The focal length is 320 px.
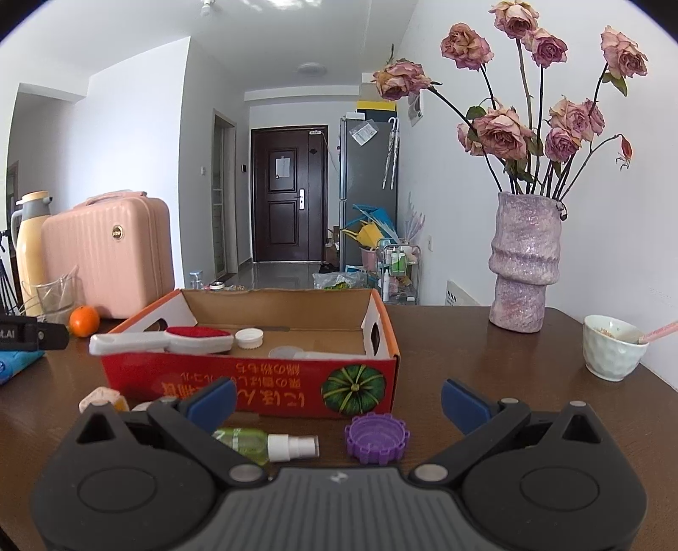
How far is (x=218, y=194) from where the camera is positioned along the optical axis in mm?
3549

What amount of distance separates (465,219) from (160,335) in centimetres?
129.3

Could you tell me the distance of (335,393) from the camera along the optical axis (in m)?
0.283

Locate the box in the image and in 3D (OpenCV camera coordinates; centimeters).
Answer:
(254,382), at (-7.9, 7.0, 27.9)

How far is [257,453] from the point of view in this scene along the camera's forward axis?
0.725 feet

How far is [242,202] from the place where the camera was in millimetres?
4113

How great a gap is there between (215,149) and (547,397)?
396.7 centimetres

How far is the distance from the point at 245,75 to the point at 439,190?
327.4 centimetres

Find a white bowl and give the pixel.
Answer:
[615, 352]

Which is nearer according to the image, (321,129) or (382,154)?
(382,154)

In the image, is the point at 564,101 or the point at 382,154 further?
the point at 382,154

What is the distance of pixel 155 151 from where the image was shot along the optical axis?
88.92 inches

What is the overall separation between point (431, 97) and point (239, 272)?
3.319m

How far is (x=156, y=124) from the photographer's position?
217.2 centimetres

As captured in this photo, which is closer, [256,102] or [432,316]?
[432,316]

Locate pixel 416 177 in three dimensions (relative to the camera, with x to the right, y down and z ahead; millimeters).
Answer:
(557, -937, 2125)

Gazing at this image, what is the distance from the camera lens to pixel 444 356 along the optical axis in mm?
422

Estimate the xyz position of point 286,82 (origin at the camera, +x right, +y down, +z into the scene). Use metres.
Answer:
(-0.726, -3.057, 3.468)

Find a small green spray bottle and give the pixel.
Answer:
(265, 445)

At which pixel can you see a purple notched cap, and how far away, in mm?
(376,437), 246 mm

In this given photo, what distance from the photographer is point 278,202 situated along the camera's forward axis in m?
4.521
